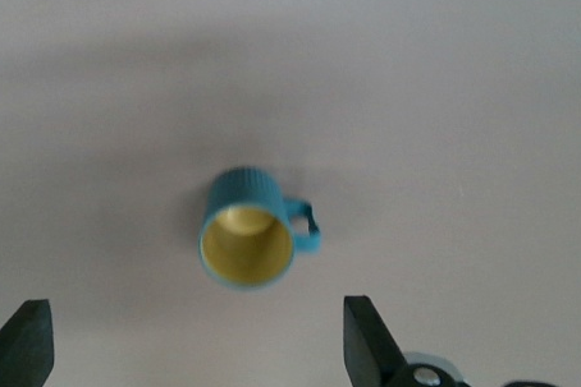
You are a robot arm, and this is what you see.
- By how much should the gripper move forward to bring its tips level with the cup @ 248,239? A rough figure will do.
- 33 centimetres
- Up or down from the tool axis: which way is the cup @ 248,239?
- down
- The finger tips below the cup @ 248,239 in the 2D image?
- yes
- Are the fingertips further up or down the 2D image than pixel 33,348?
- up
